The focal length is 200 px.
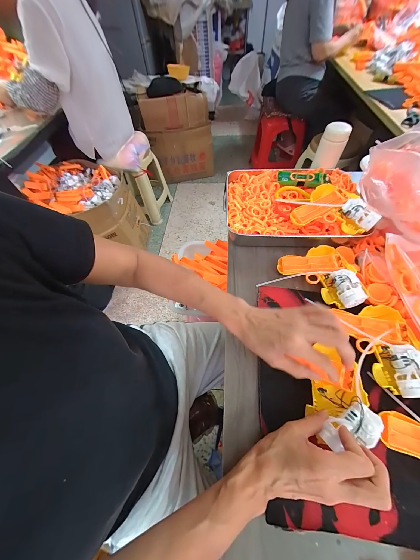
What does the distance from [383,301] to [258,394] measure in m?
0.27

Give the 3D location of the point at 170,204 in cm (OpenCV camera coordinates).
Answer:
(-30.9, -59.9, 160.5)

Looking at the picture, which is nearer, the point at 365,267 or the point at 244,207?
the point at 365,267

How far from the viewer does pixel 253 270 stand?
43.5cm

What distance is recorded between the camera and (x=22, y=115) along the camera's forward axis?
1.07 meters

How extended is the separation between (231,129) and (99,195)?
180.0 cm

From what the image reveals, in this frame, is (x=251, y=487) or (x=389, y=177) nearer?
(x=251, y=487)

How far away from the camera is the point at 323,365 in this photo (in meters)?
0.25

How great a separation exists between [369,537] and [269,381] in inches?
7.10

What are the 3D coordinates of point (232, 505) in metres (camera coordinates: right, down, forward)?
(0.024, 0.240, 0.217)

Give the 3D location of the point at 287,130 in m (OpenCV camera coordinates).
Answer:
(0.569, -1.101, 1.492)

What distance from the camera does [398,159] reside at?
12.20 inches

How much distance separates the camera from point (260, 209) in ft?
1.53

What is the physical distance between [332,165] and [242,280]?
15.76 inches

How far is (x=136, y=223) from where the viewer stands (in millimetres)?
1262

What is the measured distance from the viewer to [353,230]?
1.353 feet

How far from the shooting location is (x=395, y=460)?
257mm

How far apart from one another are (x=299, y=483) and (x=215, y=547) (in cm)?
10.6

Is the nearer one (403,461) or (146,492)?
(403,461)

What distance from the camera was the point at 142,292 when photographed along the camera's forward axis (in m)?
1.21

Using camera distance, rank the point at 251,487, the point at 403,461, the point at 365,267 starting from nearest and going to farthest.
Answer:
the point at 251,487
the point at 403,461
the point at 365,267

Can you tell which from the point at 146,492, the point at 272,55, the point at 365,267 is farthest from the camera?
the point at 272,55

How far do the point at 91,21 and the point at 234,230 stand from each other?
1.25 meters
